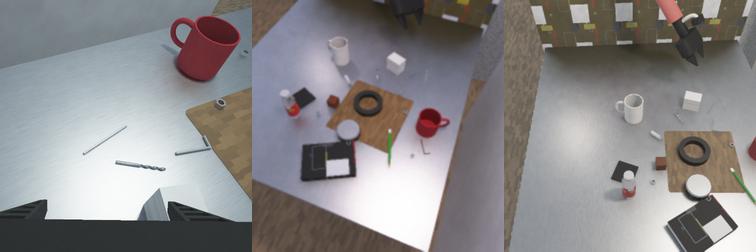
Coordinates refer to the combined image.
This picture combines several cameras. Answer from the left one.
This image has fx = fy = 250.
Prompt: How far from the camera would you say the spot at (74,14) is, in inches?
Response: 22.2 inches

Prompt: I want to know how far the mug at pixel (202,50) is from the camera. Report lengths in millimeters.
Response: 419 millimeters

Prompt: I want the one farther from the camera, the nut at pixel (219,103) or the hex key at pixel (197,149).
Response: the nut

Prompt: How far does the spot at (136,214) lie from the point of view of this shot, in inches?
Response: 11.7 inches

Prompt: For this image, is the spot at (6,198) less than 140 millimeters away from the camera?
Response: no

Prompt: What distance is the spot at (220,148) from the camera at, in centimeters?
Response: 38.2 centimeters

